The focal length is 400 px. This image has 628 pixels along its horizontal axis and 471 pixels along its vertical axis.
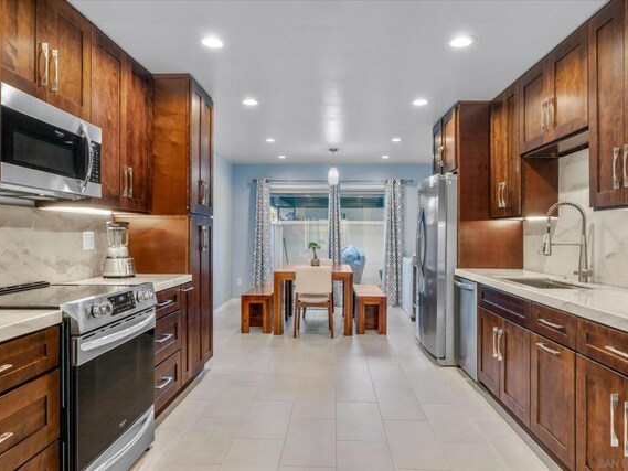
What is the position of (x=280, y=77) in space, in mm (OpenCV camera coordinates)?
(-260, -1256, 3177)

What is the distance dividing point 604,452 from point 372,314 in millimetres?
3583

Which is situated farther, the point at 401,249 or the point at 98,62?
the point at 401,249

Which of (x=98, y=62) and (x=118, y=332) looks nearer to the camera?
(x=118, y=332)

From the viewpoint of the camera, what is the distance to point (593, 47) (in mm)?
2195

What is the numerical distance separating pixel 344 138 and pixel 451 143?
65.0 inches

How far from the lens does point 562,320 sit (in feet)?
6.26

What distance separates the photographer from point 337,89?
3.41 m

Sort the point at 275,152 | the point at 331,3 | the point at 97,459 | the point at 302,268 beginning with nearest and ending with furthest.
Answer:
the point at 97,459, the point at 331,3, the point at 302,268, the point at 275,152

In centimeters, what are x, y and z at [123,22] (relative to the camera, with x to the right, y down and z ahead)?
(-111, -124, 237)

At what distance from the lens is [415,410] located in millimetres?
2746

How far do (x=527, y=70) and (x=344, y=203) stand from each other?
456 cm

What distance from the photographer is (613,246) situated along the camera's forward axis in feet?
8.10

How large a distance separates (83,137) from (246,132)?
288cm

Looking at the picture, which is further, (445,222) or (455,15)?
(445,222)

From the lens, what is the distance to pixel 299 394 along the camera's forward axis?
10.0 ft

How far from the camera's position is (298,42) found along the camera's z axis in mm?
2583

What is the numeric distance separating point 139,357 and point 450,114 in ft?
11.1

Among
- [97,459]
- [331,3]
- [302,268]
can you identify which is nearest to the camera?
[97,459]

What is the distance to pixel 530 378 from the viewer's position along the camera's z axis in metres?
2.24

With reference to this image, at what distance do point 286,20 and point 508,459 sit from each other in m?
2.76

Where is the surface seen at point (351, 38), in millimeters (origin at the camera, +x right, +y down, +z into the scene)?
(239, -1248, 2507)

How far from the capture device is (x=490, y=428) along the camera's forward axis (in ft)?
8.17
